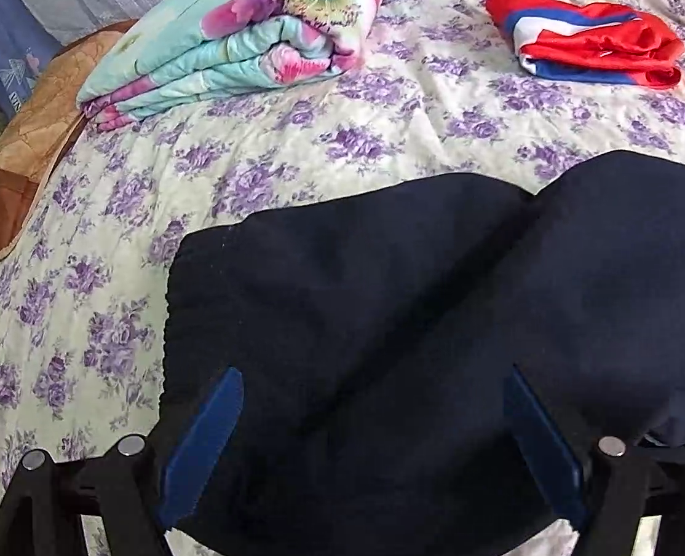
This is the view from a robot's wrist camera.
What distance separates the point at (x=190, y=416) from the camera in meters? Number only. 0.087
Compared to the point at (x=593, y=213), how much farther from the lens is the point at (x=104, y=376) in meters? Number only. 0.063
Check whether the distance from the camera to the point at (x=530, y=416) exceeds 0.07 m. yes
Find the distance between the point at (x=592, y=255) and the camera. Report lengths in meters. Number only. 0.156
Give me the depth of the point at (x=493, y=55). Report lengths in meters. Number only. 0.335
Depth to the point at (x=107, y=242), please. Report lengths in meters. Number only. 0.307
